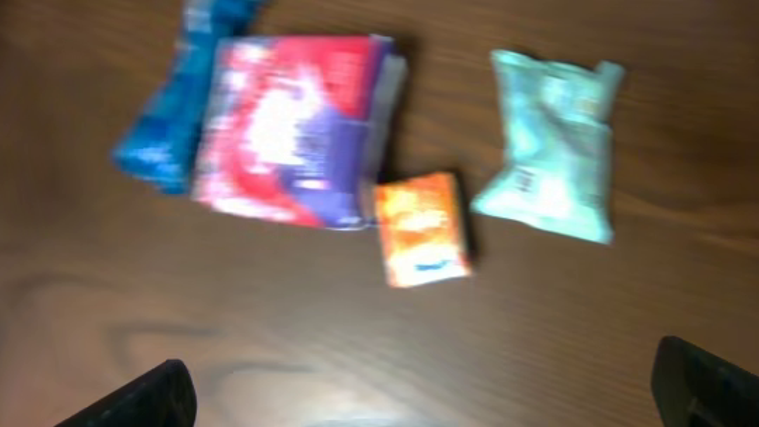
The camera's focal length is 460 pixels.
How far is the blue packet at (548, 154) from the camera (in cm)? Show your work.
True size: about 11.6 cm
Edges: (540, 228), (559, 64)
Size in the image = sqrt((559 - 540)^2 + (228 - 64)^2) = 165 px
Depth = focal length * true size / size in the image = 460 * 11.6 / 165 = 32.3 cm
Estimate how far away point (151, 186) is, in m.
0.39
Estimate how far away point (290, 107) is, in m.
0.30
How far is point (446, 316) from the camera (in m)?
0.33
